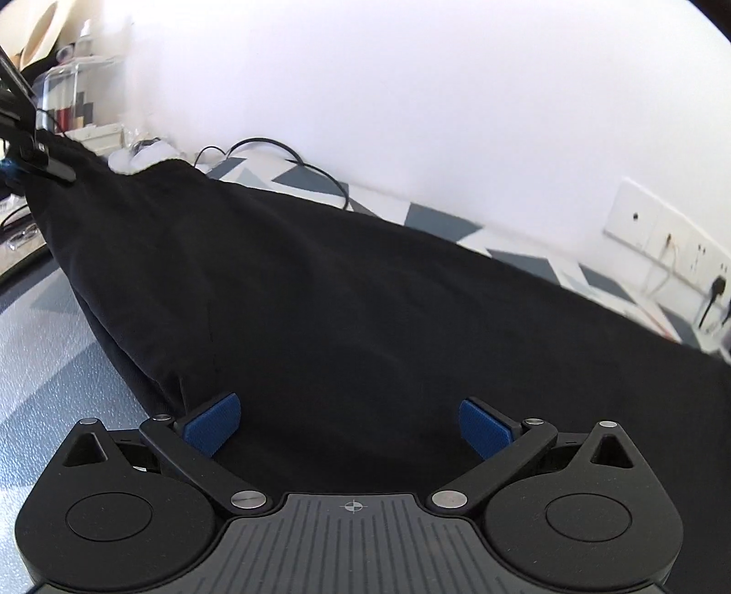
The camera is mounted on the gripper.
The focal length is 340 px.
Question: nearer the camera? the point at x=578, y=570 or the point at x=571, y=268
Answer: the point at x=578, y=570

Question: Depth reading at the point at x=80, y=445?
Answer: around 6.5 centimeters

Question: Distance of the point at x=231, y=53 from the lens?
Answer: around 40.9 centimeters

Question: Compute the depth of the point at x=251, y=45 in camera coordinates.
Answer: around 39.7 centimeters

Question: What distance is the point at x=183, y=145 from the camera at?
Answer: around 52.0 centimeters

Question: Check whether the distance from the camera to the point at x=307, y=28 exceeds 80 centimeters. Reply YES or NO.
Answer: NO

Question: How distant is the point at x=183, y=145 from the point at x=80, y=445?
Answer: around 62.0 centimeters

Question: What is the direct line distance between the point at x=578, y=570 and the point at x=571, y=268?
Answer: around 47.3 centimeters

